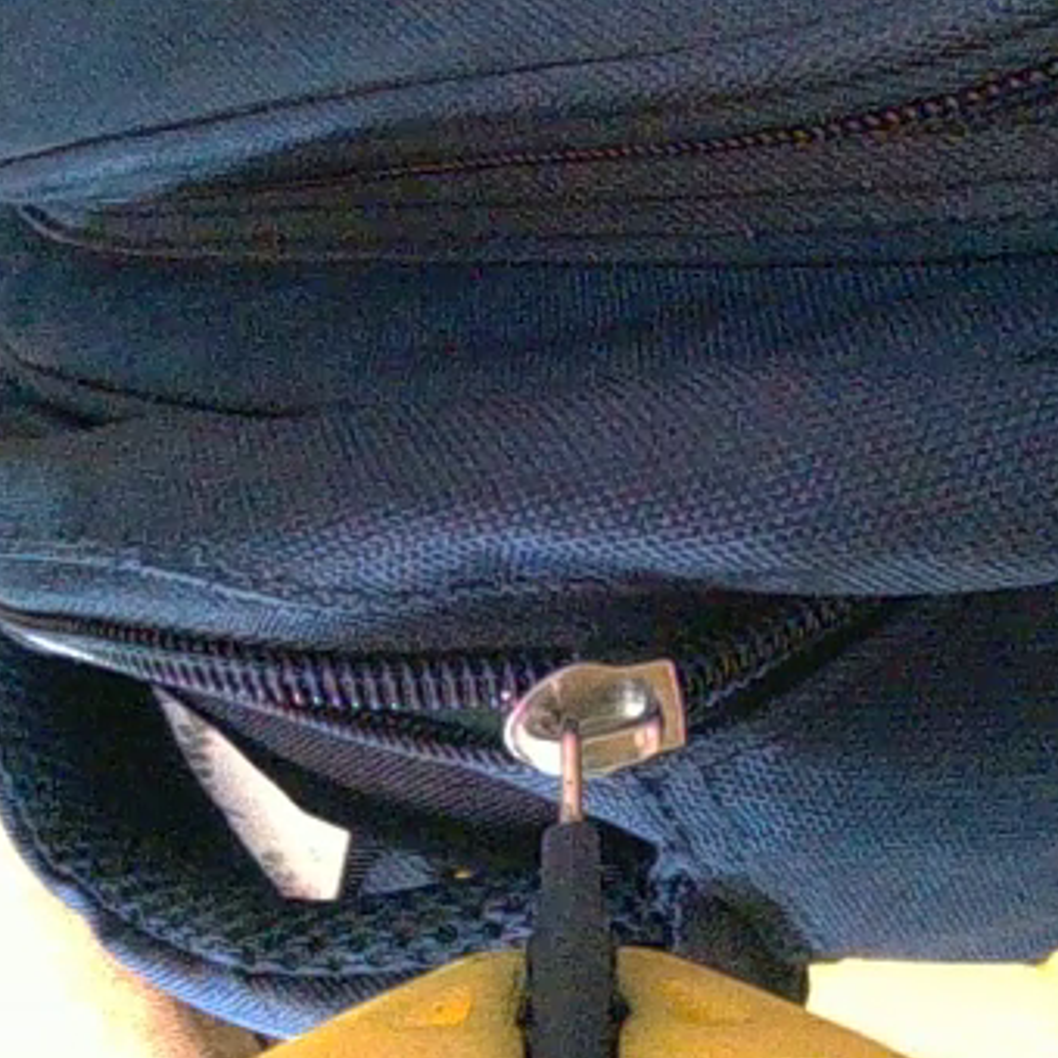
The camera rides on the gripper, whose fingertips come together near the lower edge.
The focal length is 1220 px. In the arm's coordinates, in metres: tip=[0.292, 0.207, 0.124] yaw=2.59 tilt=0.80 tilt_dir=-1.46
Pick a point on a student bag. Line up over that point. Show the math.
Student bag: pixel (726, 399)
Going straight down, the gripper lands at: (679, 973)
Offset right in the picture ≈ 0.017 m
Offset up in the picture ≈ 0.045 m
Picture right, in the arm's axes = (cos(yaw), sin(yaw)) = (cos(2.59), sin(2.59)) = (-0.852, 0.524)
Picture up, in the arm's axes = (-sin(yaw), cos(yaw)) = (-0.524, -0.852)
Move = offset right · picture right + offset up · picture up = 0.017 · (-0.852, 0.524) + 0.045 · (-0.524, -0.852) = (-0.038, -0.029) m
New position = tip + move = (0.292, 0.207) + (-0.038, -0.029) = (0.254, 0.178) m
Distance to move = √((-0.038)² + (-0.029)²) = 0.048 m
Lined up before moving (within 0.02 m)? 0.048 ≥ 0.02, so no
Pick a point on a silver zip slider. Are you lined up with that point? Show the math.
Silver zip slider: pixel (595, 714)
Going straight down, the gripper lands at: (679, 973)
Offset right in the picture ≈ 0.007 m (measured in the arm's xy plane; from this camera angle, the point appears left of the landing spot)
Offset up in the picture ≈ 0.023 m
Picture right, in the arm's axes = (cos(yaw), sin(yaw)) = (cos(2.59), sin(2.59)) = (-0.852, 0.524)
Picture up, in the arm's axes = (-sin(yaw), cos(yaw)) = (-0.524, -0.852)
Move = offset right · picture right + offset up · picture up = 0.007 · (-0.852, 0.524) + 0.023 · (-0.524, -0.852) = (-0.018, -0.016) m
New position = tip + move = (0.292, 0.207) + (-0.018, -0.016) = (0.274, 0.191) m
Distance to move = √((-0.018)² + (-0.016)²) = 0.024 m
Lined up (within 0.02 m)? 0.024 ≥ 0.02, so no
